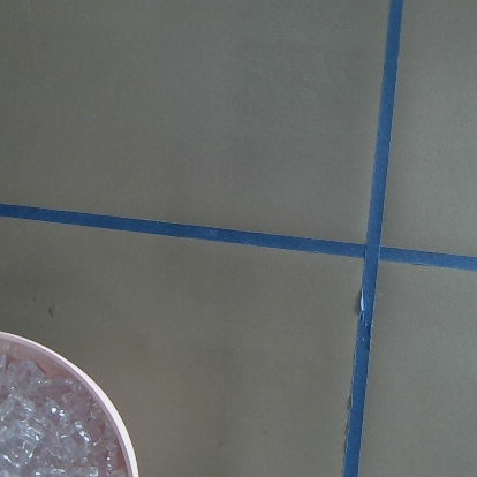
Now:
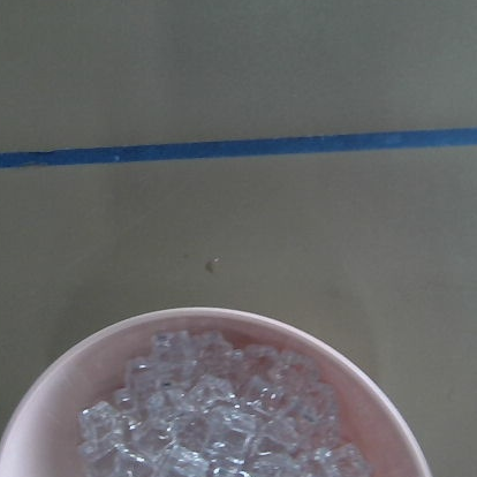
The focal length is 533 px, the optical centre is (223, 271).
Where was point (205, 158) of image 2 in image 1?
[65, 223]
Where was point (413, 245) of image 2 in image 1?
[212, 318]
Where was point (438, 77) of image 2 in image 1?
[250, 192]
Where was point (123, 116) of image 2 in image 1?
[8, 181]
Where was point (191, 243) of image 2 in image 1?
[40, 289]
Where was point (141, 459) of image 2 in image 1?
out of view
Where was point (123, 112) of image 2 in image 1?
[9, 178]
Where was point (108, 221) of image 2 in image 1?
out of view
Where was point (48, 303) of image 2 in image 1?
out of view
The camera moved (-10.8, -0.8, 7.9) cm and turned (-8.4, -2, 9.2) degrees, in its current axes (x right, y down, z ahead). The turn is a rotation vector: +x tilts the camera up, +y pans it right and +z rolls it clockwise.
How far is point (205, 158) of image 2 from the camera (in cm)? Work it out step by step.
Match in image 1: (65, 223)
Lens distortion: small
With the camera's turn undone = (65, 223) rotated by (8.4, 2, -9.2) degrees = (70, 169)
Disparity in x = 70 - 205 = -135 px
Pixels from centre = 70 - 223 = -153 px
Depth = (focal length * move right - pixels from centre * move ahead) / disparity = (533 * (-10.8) - (-153) * 7.9) / (-135) = (-5756.4 - (-1208.7)) / (-135) = -4547.7 / (-135) = 33.7 cm
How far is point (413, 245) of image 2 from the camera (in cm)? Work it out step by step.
Match in image 1: (212, 318)
Lens distortion: small
With the camera's turn undone = (212, 318) rotated by (8.4, 2, -9.2) degrees = (232, 240)
Disparity in x = 232 - 413 = -181 px
Pixels from centre = 232 - 223 = 9 px
Depth = (focal length * move right - pixels from centre * move ahead) / disparity = (533 * (-10.8) - 9 * 7.9) / (-181) = (-5756.4 - 71.1) / (-181) = -5827.5 / (-181) = 32.2 cm
